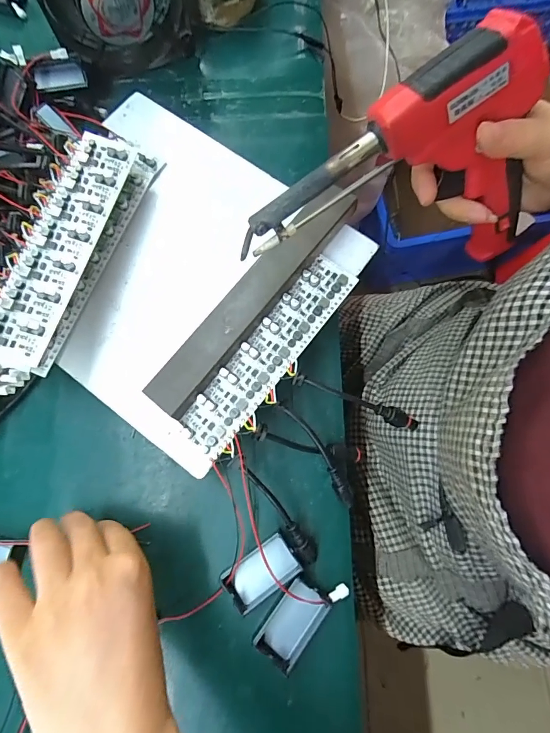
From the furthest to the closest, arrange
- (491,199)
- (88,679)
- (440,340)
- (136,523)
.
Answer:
(440,340) → (136,523) → (491,199) → (88,679)

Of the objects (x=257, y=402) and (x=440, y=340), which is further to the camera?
(x=440, y=340)

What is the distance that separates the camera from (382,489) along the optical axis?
38.7 cm

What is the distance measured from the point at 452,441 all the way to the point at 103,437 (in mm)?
250

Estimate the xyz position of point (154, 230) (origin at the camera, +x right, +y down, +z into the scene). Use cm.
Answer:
(-9.8, -11.1, 31.1)

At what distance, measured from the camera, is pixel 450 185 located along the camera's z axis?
0.809 feet

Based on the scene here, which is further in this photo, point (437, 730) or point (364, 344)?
point (437, 730)

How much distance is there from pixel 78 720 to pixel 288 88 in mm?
488

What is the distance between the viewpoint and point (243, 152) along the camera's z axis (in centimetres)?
36.2

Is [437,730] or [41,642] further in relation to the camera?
[437,730]

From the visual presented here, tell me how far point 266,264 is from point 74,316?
0.146 meters

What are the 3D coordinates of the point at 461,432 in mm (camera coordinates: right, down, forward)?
(107, 38, 227)

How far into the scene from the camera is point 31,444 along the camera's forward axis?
300 millimetres

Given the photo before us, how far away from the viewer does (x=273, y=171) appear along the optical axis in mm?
363

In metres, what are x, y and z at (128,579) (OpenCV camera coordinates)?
(-0.080, 0.116, 0.212)

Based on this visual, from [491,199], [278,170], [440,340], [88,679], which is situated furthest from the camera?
[440,340]

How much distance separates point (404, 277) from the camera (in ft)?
3.288

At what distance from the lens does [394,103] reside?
203mm

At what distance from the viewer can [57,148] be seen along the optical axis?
27.3 centimetres

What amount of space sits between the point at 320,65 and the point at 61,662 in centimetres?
50.9

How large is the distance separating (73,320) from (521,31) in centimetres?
31.0

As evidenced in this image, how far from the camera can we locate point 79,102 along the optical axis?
34.7 cm

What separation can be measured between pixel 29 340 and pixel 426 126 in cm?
26.1
